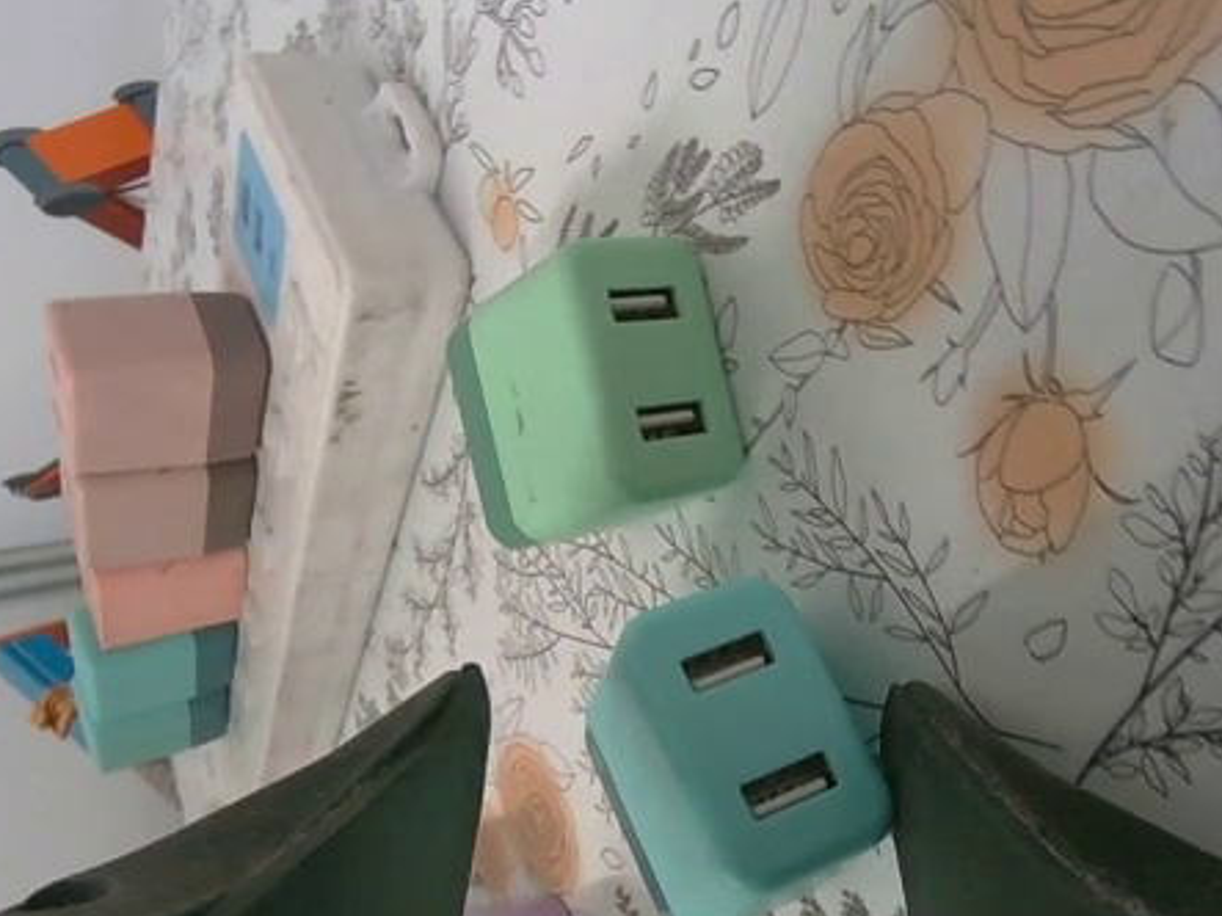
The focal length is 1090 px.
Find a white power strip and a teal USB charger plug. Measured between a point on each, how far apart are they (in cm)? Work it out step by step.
White power strip: pixel (351, 266), depth: about 21.9 cm
Teal USB charger plug: pixel (737, 768), depth: about 14.0 cm
Gap in the image plane: about 11.5 cm
Depth gap = 21.9 - 14.0 = 7.9 cm
Straight-line distance = sqrt(gap in the image plane^2 + depth gap^2) = sqrt(11.5^2 + 7.9^2) = 14.0 cm
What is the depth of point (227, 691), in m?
0.388
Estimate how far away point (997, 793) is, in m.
0.100
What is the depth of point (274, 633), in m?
0.324
